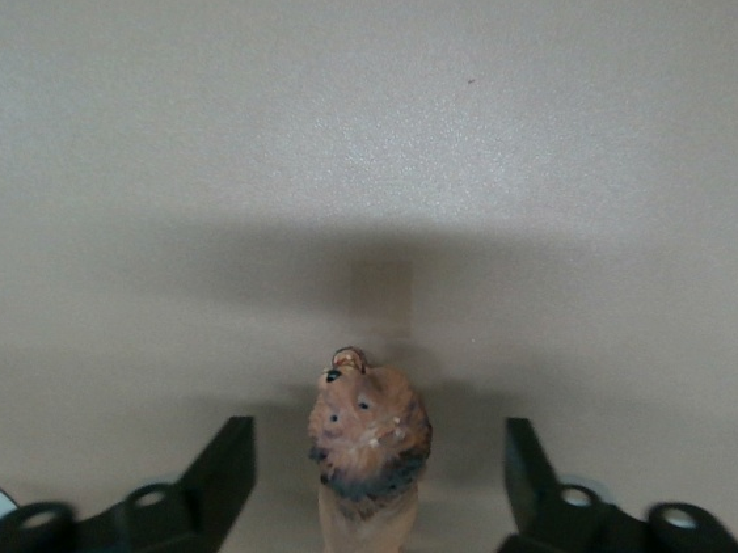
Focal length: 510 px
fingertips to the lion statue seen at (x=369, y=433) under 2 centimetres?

No.

